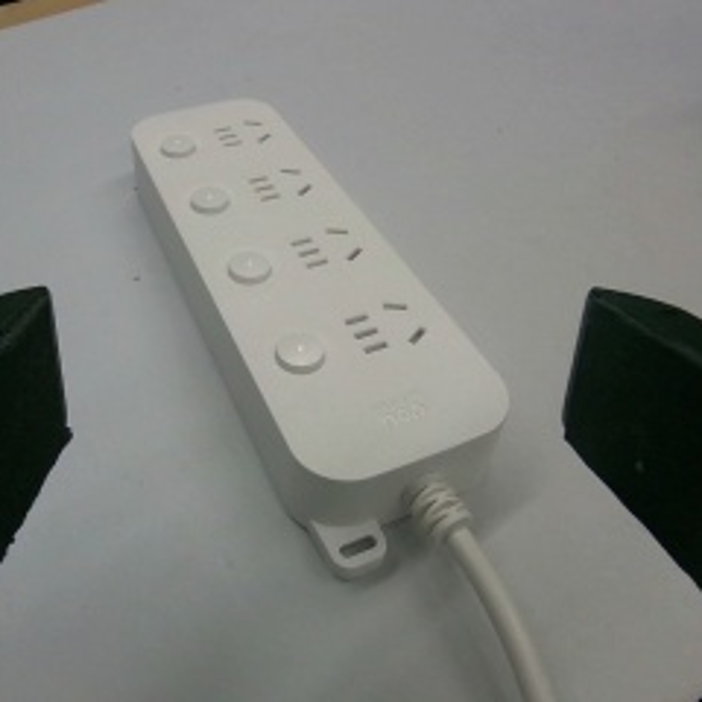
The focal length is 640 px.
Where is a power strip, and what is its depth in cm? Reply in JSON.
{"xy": [370, 393], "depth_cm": 18.3}
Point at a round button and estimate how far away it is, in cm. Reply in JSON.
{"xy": [299, 349], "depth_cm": 19.2}
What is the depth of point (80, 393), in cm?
22.3
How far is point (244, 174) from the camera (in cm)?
25.8
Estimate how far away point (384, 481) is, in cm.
16.9
